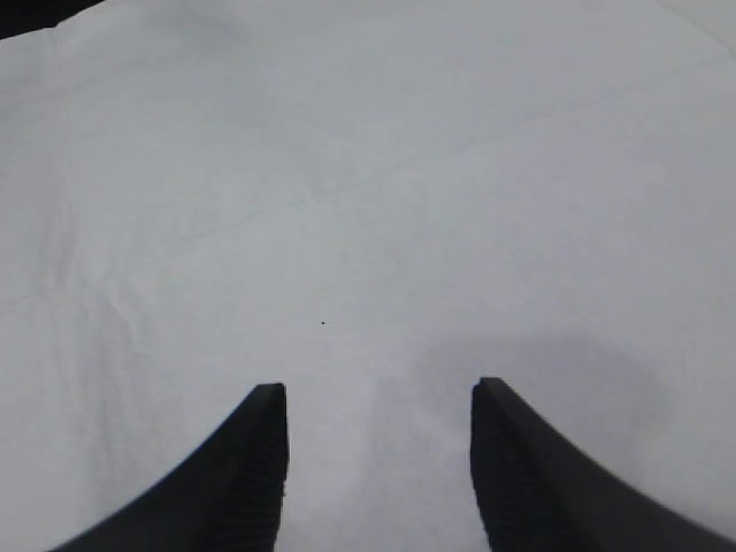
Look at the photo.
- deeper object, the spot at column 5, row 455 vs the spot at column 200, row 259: The spot at column 200, row 259
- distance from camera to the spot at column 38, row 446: 8.8 in
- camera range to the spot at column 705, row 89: 11.6 in
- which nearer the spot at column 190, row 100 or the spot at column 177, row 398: The spot at column 177, row 398
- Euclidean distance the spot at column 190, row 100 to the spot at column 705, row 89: 11.5 in
